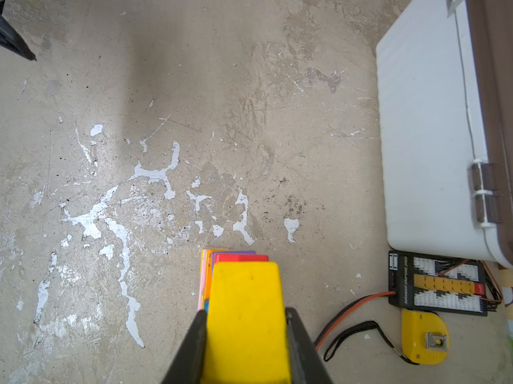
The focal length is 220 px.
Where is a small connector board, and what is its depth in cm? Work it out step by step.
Pixel: (435, 284)
Endpoints: (388, 278), (484, 287)
Apparent size = √((484 - 388)² + (287 - 278)²) = 96 px
Real size ≈ 13.1 cm
Depth = focal length · real size / apparent size = 220 · 13.1 / 96 = 30.0 cm
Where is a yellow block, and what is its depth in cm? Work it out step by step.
Pixel: (246, 366)
Endpoints: (207, 329), (286, 329)
Apparent size = 286 - 207 = 79 px
Real size ≈ 2.9 cm
Depth = focal length · real size / apparent size = 220 · 2.9 / 79 = 8.1 cm
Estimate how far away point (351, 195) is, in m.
0.321
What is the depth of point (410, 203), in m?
0.273
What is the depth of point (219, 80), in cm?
31.7
